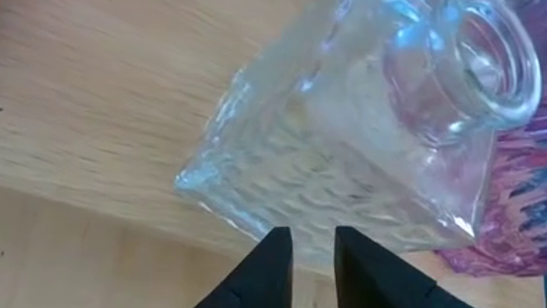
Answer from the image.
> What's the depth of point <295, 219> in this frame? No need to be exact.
119 mm
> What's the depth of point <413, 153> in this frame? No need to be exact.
93 mm
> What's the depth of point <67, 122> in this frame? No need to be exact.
126 mm
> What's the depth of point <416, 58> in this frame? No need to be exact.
87 mm
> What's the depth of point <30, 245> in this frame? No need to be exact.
239 mm
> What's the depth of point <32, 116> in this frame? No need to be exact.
122 mm
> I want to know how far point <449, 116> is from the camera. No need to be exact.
87 mm
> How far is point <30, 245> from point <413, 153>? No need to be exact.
222 mm
